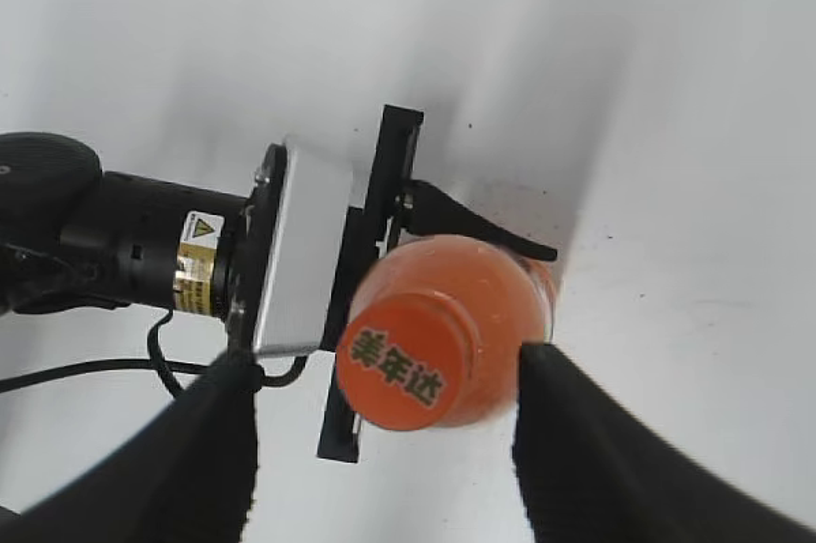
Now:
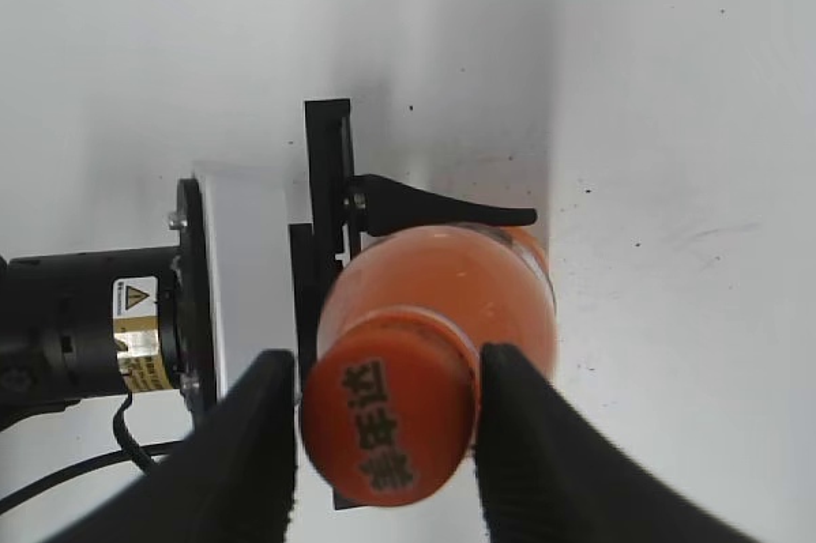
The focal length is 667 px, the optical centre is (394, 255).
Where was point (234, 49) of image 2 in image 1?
[330, 35]
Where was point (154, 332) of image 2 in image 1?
[210, 263]
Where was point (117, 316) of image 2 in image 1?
[184, 241]
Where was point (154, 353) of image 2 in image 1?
[205, 280]
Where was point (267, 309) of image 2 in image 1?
[314, 266]
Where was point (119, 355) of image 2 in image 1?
[176, 274]
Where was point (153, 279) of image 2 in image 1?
[221, 219]
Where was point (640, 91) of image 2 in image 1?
[678, 164]
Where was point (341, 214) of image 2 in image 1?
[390, 208]
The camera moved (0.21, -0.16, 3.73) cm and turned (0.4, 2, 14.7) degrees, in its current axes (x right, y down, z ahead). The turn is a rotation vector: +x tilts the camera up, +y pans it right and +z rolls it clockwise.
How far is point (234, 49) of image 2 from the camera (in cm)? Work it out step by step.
Same point in image 1: (330, 35)
Lens distortion: small
With the camera's turn undone = (330, 35) rotated by (-0.4, -2, -14.7) degrees = (253, 65)
Parallax in x = 253 − 234 = 19 px
Pixels from centre = 253 − 394 = -141 px
Depth = (focal length × move right − pixels from centre × move ahead) ÷ parallax = (667 × 0.21 − (-141) × 3.73) ÷ 19 = (140.07 − (-525.93)) ÷ 19 = 666 ÷ 19 = 35.1 cm
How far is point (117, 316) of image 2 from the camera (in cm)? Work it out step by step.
Same point in image 1: (184, 241)
Lens distortion: small
With the camera's turn undone = (184, 241) rotated by (-0.4, -2, -14.7) degrees = (162, 303)
Parallax in x = 162 − 117 = 45 px
Pixels from centre = 162 − 394 = -232 px
Depth = (focal length × move right − pixels from centre × move ahead) ÷ parallax = (667 × 0.21 − (-232) × 3.73) ÷ 45 = (140.07 − (-865.36)) ÷ 45 = 1005.43 ÷ 45 = 22.3 cm
